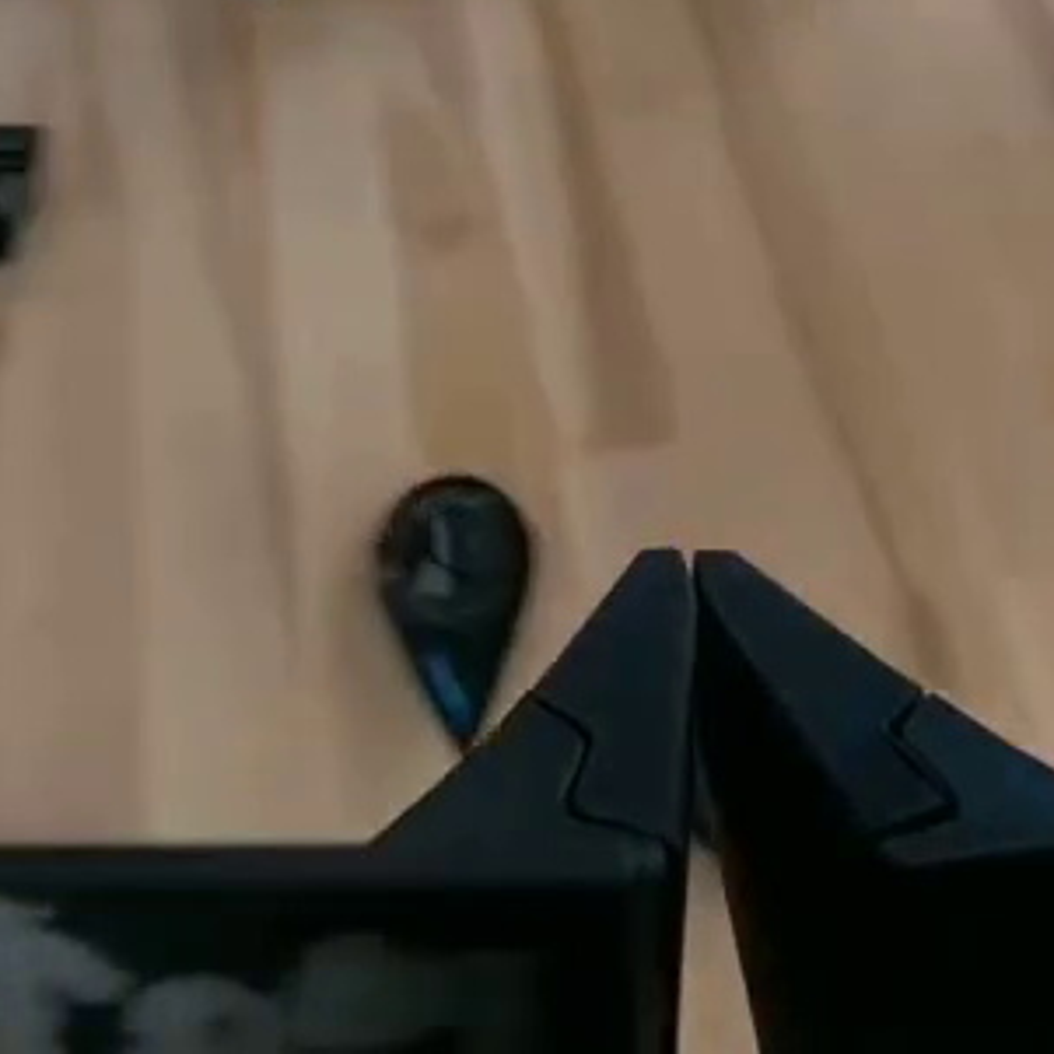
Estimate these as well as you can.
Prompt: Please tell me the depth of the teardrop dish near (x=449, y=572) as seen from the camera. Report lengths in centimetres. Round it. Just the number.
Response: 35

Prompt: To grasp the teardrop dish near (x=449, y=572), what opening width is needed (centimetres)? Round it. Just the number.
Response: 4

